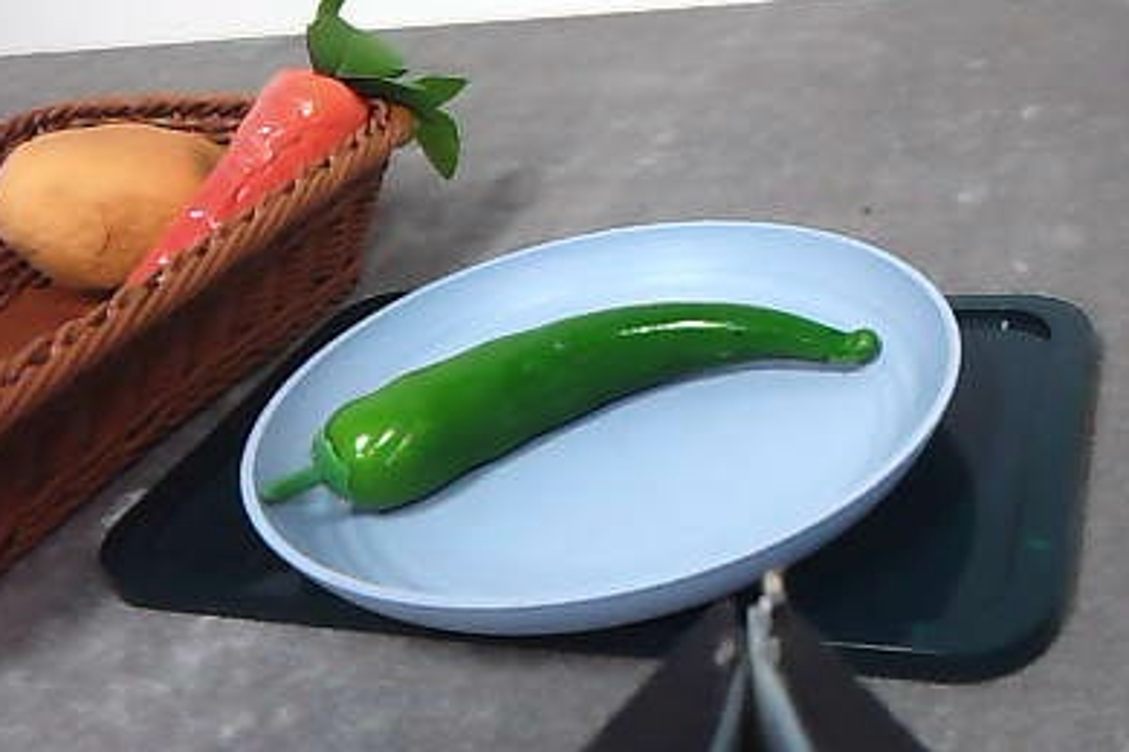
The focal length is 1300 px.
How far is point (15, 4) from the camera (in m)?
0.85
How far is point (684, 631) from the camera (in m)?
0.31
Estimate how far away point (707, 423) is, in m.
0.38
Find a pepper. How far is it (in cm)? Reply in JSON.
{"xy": [467, 409], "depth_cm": 36.5}
